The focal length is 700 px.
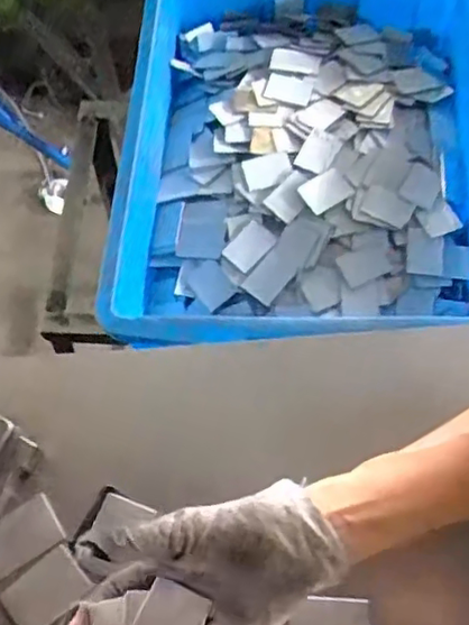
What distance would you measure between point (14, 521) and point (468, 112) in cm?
58.2

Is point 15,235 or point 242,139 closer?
point 242,139

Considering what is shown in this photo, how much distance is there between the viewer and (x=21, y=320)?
1.417 metres

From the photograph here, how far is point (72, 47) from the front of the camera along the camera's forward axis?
1.414 meters

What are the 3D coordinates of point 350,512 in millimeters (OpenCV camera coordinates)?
(64, 110, 378)

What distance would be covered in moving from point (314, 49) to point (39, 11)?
0.814 metres

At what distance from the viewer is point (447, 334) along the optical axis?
1.588ft

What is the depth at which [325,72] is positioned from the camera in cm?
77.3

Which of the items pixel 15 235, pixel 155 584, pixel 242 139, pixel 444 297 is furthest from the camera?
pixel 15 235

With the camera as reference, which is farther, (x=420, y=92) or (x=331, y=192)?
(x=420, y=92)

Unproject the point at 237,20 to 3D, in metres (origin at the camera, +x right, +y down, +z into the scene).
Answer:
(0.003, -0.352, 0.858)

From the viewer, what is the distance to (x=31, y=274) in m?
1.422

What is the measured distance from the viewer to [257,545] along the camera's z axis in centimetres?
36.6

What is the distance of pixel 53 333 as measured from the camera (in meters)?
0.774

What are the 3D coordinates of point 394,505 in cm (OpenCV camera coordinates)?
(8.8, 10.7, 38.2)

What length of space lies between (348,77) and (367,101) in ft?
0.140

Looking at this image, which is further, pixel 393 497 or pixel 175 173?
pixel 175 173

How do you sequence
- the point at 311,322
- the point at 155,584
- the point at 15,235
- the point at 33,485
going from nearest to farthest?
the point at 155,584, the point at 33,485, the point at 311,322, the point at 15,235

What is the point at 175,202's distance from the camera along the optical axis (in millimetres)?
727

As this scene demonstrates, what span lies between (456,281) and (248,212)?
212 mm

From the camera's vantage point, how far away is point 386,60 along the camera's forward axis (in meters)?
0.785

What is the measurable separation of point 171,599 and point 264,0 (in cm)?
69.1

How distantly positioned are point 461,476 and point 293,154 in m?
0.418
